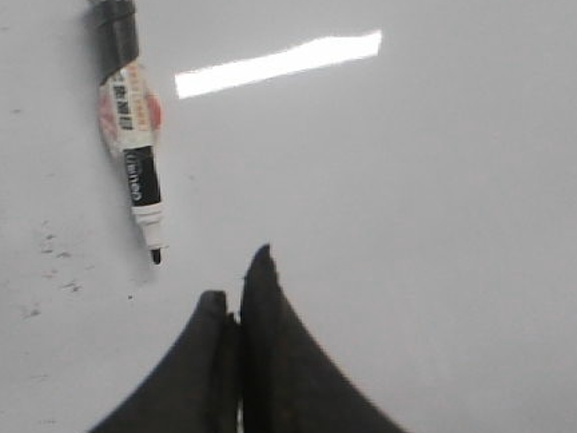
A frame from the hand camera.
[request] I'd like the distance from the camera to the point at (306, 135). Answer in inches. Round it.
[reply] roughly 13 in
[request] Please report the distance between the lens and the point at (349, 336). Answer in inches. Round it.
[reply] roughly 14 in
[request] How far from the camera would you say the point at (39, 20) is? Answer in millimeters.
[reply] roughly 300 mm
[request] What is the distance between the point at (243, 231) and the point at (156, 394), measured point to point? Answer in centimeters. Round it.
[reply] roughly 25 cm
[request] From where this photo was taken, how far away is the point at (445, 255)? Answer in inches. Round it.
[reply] roughly 14 in
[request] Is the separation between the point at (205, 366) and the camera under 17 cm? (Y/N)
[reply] Y
